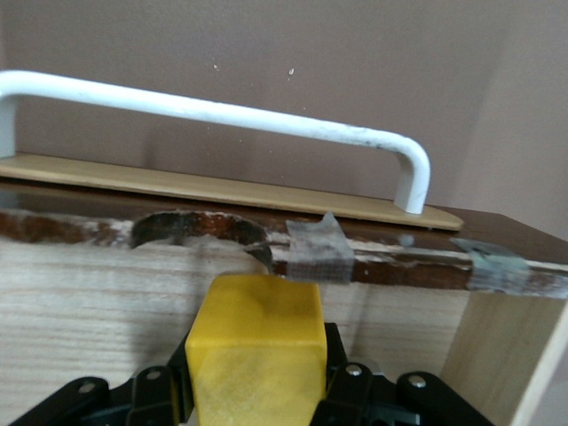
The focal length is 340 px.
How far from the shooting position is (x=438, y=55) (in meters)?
0.259

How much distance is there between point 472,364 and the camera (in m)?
0.190

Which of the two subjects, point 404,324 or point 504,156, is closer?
point 404,324

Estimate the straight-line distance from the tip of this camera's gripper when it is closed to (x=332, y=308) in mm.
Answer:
44

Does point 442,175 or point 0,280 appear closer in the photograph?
point 0,280

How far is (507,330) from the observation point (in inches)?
6.72

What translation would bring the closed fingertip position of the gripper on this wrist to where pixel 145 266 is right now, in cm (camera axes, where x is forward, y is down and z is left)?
(0.1, -3.5, 5.7)

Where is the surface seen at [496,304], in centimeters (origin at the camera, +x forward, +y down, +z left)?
(17.8, 4.7, -11.0)

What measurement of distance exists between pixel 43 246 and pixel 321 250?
13.3 cm

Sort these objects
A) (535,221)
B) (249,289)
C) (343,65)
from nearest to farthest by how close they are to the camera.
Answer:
(249,289) < (343,65) < (535,221)

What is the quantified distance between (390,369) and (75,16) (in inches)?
11.79

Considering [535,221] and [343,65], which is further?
[535,221]

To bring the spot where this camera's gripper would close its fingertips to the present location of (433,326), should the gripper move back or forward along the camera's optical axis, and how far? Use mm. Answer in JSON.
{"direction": "forward", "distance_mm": 37}

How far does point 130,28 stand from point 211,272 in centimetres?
17.7

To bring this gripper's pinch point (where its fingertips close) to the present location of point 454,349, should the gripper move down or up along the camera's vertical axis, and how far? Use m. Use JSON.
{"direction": "down", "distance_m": 0.021}

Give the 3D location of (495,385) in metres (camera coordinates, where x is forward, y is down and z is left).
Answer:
(0.174, 0.088, -0.107)

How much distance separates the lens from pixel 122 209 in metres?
0.099

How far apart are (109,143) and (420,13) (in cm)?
24.5

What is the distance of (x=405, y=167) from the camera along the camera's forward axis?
141 mm

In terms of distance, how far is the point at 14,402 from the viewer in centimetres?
18.2

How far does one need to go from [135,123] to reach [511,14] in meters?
0.291

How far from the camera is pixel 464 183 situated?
0.987 feet

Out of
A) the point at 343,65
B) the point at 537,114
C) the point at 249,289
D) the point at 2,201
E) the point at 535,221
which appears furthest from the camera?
the point at 535,221

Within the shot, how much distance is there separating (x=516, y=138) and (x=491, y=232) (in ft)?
0.651

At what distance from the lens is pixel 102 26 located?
0.224m

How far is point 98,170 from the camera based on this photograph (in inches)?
4.78

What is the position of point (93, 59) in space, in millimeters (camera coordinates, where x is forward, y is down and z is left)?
(231, -105, 131)
